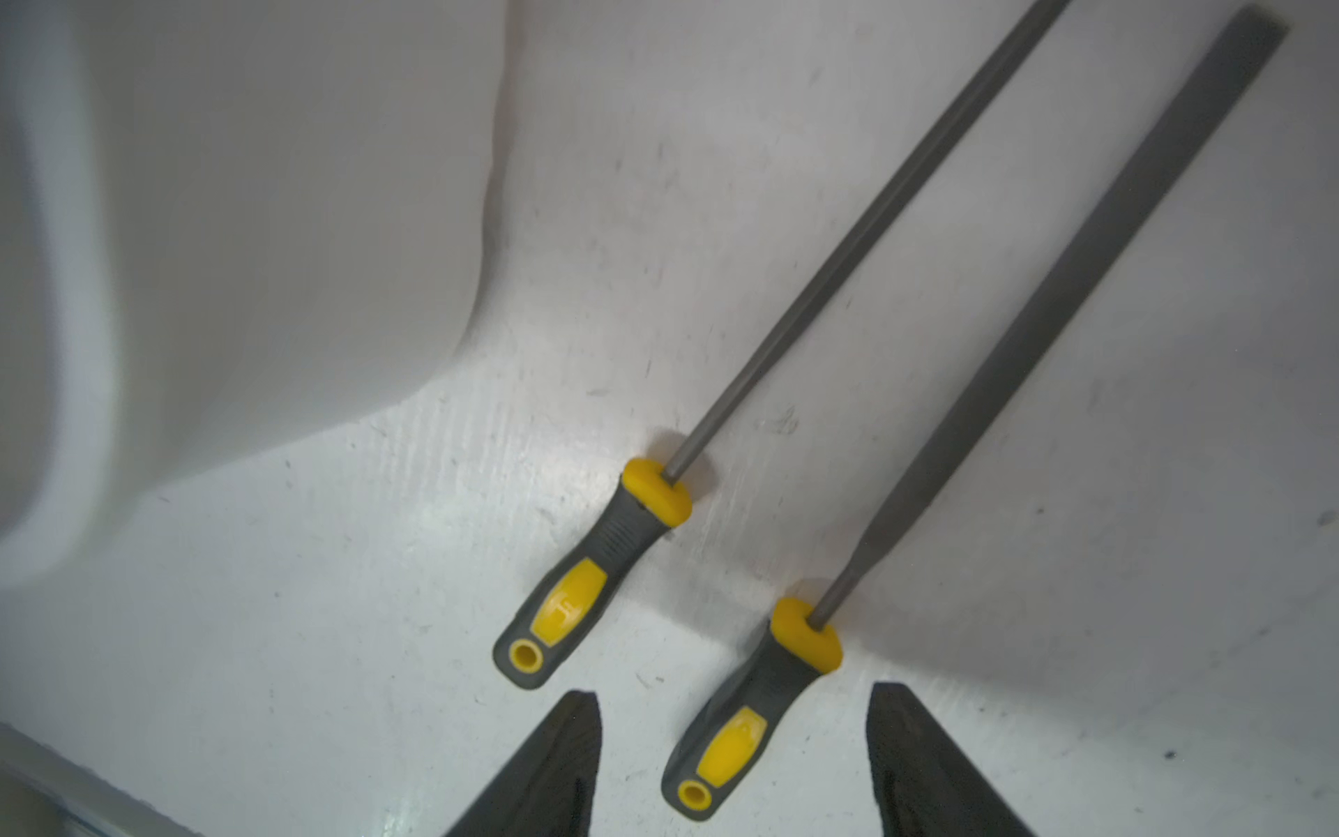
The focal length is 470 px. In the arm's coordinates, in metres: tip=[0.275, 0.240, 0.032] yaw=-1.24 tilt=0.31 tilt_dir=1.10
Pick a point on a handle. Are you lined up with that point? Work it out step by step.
Handle: at (648, 507)
Going straight down, the gripper lands at: (726, 646)
Gap right in the image ≈ -0.016 m
Gap up in the image ≈ 0.035 m
Image right, in the arm's axes = (cos(yaw), sin(yaw)) = (cos(-1.24), sin(-1.24)) = (0.325, -0.946)
Image up, in the arm's axes = (-sin(yaw), cos(yaw)) = (0.946, 0.325)
Move = gap right × image right + gap up × image up = -0.016 × (0.325, -0.946) + 0.035 × (0.946, 0.325) = (0.028, 0.027) m
New position = tip + move = (0.275, 0.240) + (0.028, 0.027) = (0.303, 0.267) m
Length of the move = √(0.028² + 0.027²) = 0.039 m
Lined up (within 0.02 m)? 0.039 ≥ 0.02, so no
